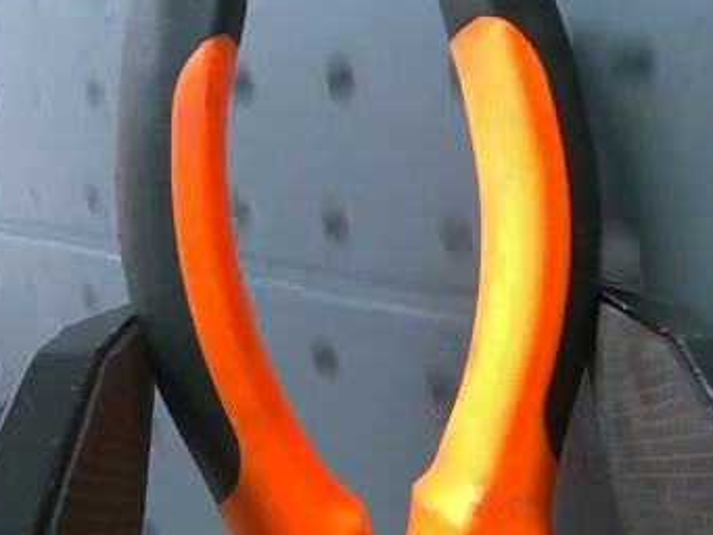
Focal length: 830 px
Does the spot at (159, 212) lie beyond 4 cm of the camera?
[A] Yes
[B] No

A

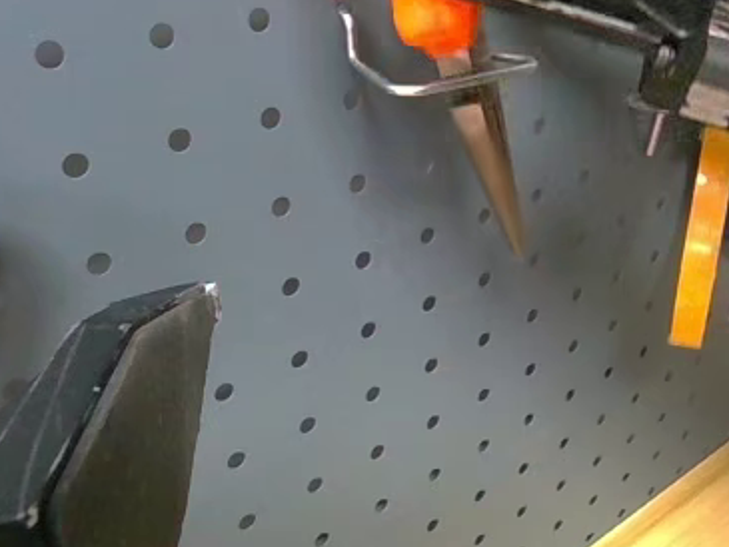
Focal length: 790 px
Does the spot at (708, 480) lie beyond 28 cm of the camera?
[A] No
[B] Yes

B

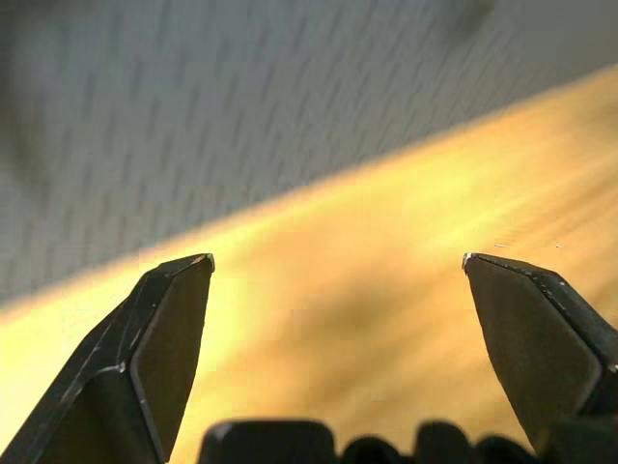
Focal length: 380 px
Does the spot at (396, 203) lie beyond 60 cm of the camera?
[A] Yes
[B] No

B

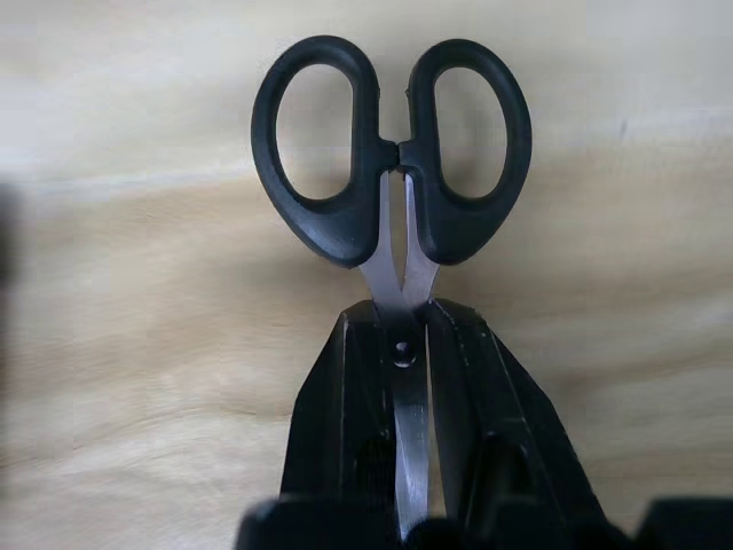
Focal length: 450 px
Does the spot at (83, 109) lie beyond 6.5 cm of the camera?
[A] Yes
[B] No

A

